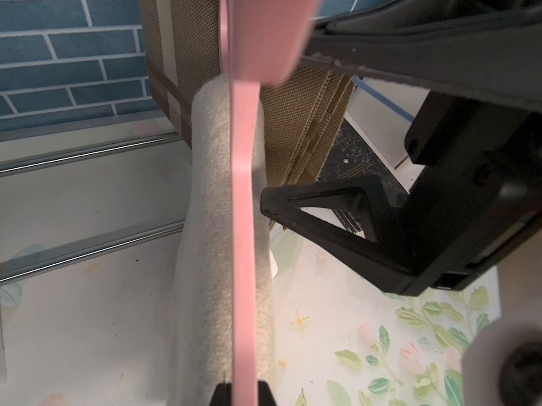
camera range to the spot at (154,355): 34 centimetres
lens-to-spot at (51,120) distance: 48 centimetres
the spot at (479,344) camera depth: 10 centimetres
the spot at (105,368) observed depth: 31 centimetres
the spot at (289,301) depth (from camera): 42 centimetres
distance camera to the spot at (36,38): 38 centimetres
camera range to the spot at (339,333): 42 centimetres
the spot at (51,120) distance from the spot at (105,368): 42 centimetres
